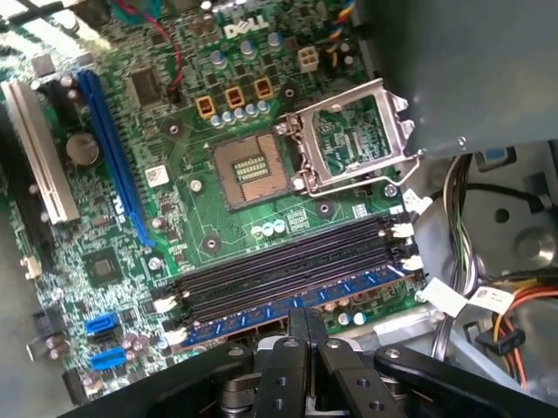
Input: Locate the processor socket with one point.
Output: (253, 171)
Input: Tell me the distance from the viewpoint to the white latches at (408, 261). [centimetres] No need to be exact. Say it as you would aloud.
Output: twenty-one centimetres
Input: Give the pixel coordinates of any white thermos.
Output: can't see any white thermos
